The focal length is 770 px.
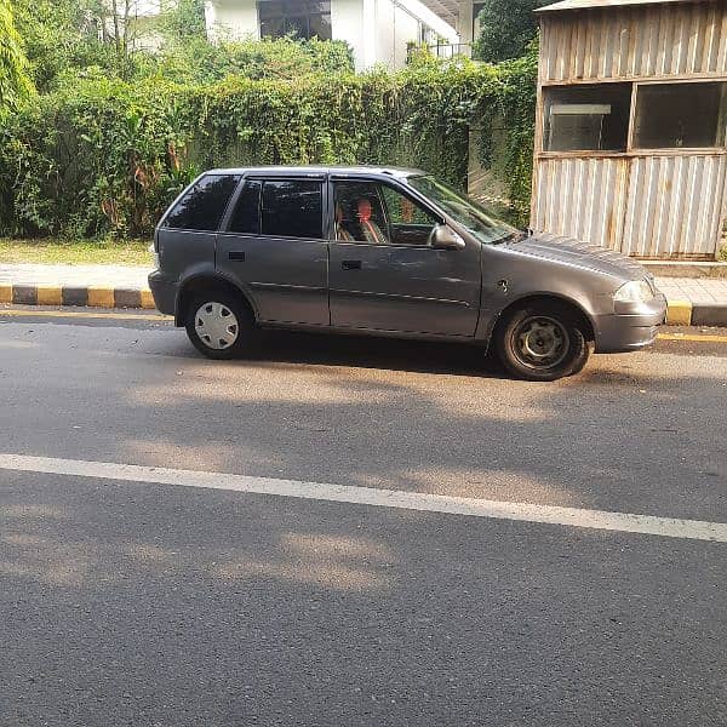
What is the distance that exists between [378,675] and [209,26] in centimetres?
2807

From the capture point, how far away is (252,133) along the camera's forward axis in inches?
484

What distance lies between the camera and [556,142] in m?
9.55

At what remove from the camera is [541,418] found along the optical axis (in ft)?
16.4

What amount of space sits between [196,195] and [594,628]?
197 inches

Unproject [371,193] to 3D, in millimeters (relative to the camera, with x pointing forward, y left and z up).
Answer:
(6070, -62, 1335)

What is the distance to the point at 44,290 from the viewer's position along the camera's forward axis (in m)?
9.54

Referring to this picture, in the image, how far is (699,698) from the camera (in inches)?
96.3

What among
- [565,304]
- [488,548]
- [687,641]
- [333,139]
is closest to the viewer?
[687,641]

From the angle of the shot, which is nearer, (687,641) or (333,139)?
(687,641)

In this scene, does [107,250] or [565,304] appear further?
[107,250]

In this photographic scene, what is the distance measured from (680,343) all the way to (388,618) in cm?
506

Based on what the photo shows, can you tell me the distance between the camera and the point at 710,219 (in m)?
9.06

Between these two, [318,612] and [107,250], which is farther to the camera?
[107,250]

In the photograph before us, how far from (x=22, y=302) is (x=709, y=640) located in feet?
29.6

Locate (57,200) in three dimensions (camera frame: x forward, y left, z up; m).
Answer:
(13.61, 5.38, 2.87)

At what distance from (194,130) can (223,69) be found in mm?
11152

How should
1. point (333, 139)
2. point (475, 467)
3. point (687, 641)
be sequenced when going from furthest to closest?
point (333, 139) > point (475, 467) > point (687, 641)

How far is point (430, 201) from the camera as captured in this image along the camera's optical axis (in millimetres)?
5953

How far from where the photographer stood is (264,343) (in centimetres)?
709

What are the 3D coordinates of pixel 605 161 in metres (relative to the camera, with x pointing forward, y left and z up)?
(9.27, -2.90, 2.42)

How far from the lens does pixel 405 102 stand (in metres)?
11.5

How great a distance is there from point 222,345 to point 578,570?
13.5ft
